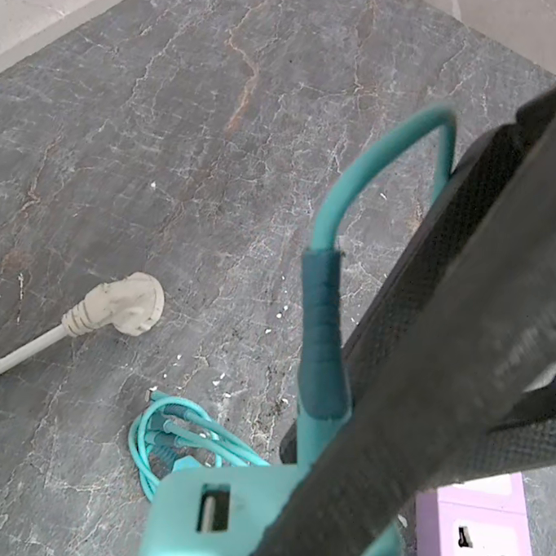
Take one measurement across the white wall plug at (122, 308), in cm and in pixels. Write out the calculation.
Real span ≈ 5.8 cm
Endpoints: (65, 328), (164, 295)
Span in the image = √((164 − 65)² + (328 − 295)²) = 104 px
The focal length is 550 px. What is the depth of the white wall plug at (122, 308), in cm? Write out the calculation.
Depth = focal length × real span / span in the image = 550 × 5.8 / 104 = 30.7 cm
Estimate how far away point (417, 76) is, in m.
0.513
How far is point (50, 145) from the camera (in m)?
0.404
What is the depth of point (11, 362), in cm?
31.1
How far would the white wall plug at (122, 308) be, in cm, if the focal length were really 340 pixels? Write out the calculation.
Depth = focal length × real span / span in the image = 340 × 5.8 / 104 = 19.0 cm
